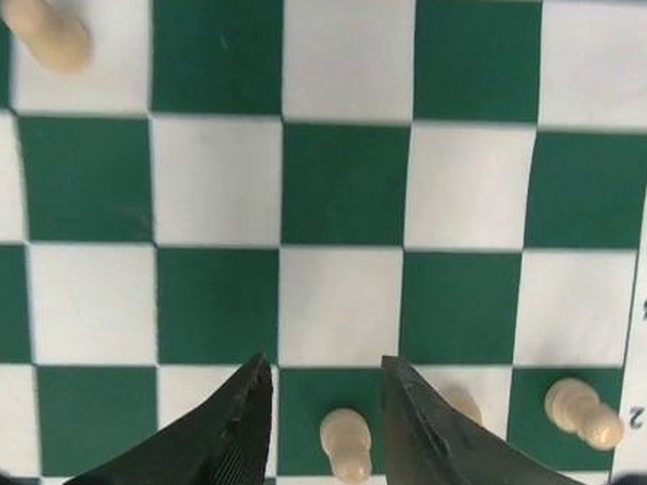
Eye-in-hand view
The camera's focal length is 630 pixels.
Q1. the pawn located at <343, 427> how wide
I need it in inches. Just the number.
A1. 0.6

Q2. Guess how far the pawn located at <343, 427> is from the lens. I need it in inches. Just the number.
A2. 7.5

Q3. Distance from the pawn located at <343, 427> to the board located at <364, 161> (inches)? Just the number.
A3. 3.1

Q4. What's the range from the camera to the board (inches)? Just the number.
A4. 7.2

